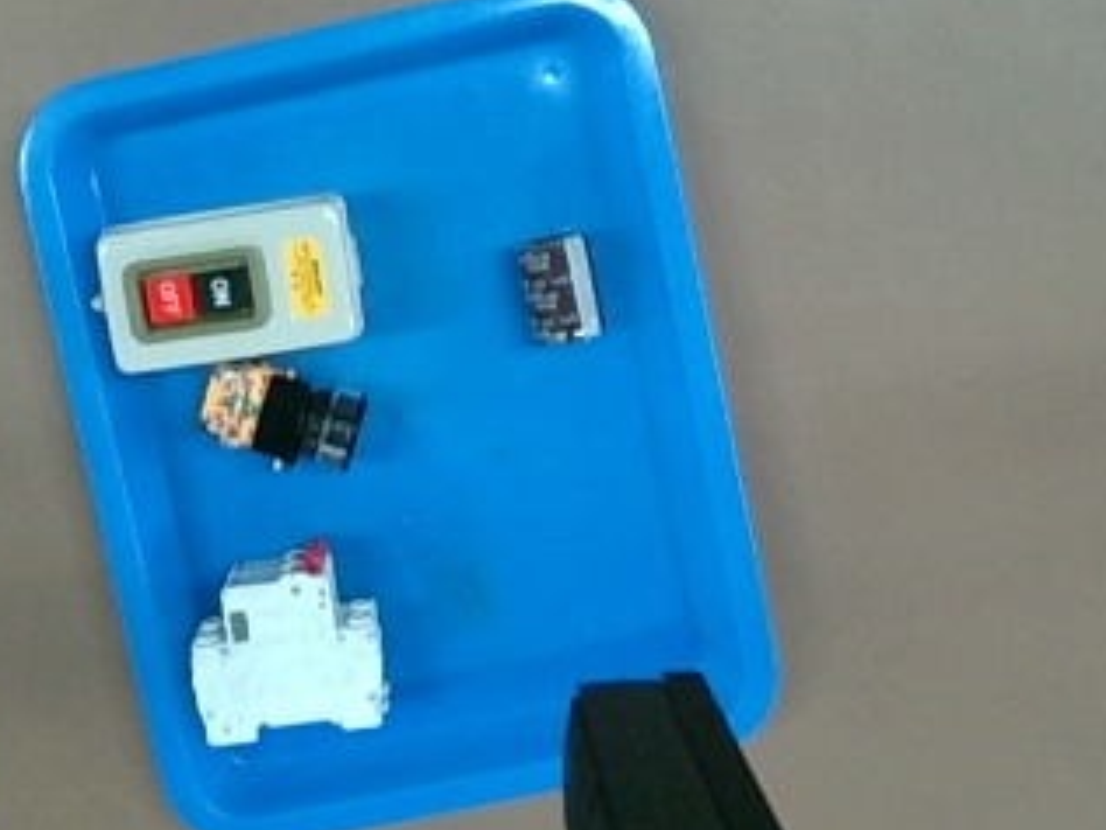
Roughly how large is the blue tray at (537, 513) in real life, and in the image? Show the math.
Physical size ≈ 32.6 cm
Edges: (318, 33), (486, 799)
Size in pixels = √((486 − 318)² + (799 − 33)²) = 784 px
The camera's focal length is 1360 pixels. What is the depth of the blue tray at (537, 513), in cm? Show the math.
Depth = focal length × physical size ÷ size in pixels = 1360 × 32.6 ÷ 784 = 56.6 cm
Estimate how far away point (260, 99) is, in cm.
56.9
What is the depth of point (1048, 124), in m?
0.569
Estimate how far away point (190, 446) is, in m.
0.585
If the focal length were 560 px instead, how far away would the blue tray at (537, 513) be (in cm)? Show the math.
Depth = focal length × physical size ÷ size in pixels = 560 × 32.6 ÷ 784 = 23.3 cm
